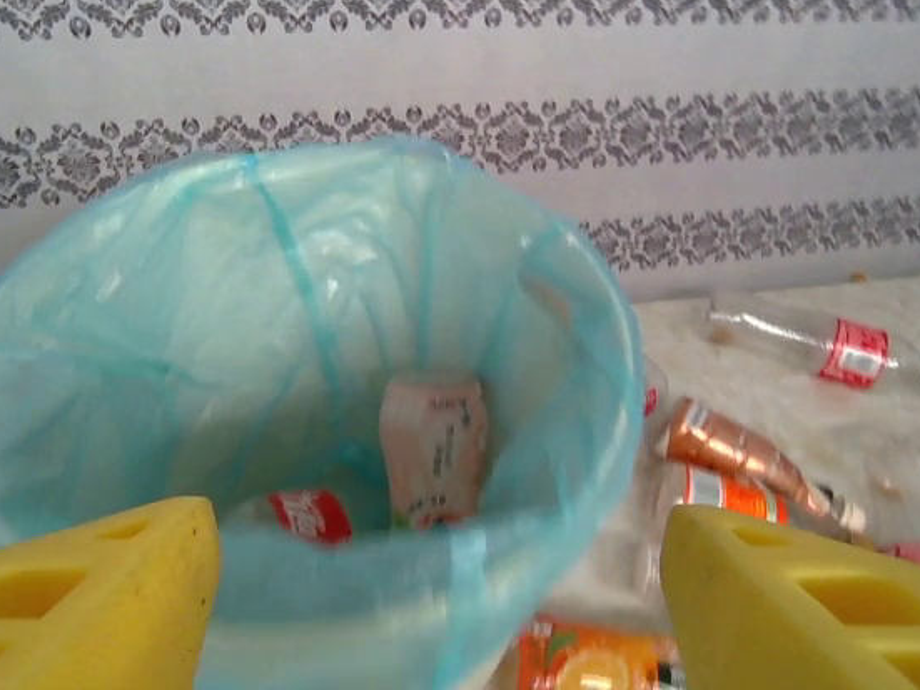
A stop to keep the red-label bottle located at (309, 517) from being shoved away by the gripper should go on which side of the red-label bottle located at (309, 517), left or right, in the camera's view?
=> Left
After spinning the image a full circle, would the red-label bottle located at (309, 517) lie right or left of centre?
=> Left
